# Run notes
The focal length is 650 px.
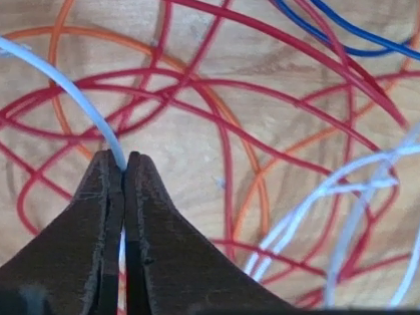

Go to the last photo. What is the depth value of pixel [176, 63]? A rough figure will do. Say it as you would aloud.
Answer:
Eighteen centimetres.
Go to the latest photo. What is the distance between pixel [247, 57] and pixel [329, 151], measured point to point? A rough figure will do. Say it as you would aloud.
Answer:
Five centimetres.
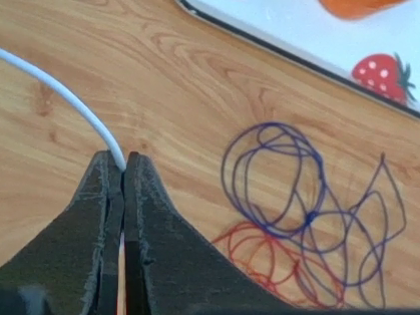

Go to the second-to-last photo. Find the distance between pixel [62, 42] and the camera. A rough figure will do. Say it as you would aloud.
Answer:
Sixteen centimetres.
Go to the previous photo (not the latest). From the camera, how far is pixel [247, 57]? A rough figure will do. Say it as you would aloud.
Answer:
Eighteen centimetres.
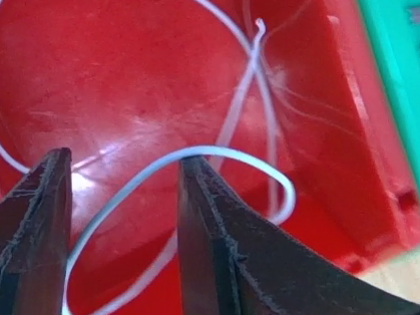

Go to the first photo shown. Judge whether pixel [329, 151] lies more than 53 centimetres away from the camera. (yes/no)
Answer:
No.
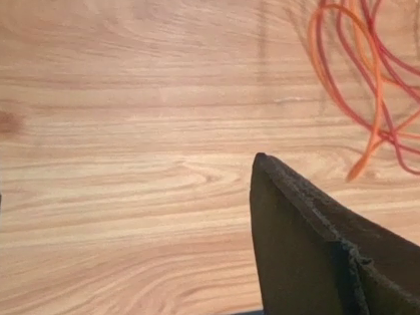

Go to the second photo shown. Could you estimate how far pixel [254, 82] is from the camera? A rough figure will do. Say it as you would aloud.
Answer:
Sixty centimetres.
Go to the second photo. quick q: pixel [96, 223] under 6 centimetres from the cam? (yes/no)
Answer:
No.
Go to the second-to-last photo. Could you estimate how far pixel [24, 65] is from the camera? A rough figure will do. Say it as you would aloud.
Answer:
Twenty-three centimetres.
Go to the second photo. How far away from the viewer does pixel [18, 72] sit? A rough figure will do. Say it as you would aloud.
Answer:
Forty-nine centimetres.
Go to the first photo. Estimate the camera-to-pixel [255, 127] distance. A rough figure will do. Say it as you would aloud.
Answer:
Twenty centimetres.
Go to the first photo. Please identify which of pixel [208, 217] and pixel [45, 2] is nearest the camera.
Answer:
Pixel [45, 2].
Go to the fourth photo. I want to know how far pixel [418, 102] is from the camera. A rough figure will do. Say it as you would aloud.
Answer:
Thirty-four centimetres.
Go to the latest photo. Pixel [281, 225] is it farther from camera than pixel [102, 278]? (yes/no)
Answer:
No.
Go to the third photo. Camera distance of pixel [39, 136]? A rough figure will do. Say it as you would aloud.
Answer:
Twenty-four centimetres.
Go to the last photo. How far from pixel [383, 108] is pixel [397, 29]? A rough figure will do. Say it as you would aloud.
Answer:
Four centimetres.
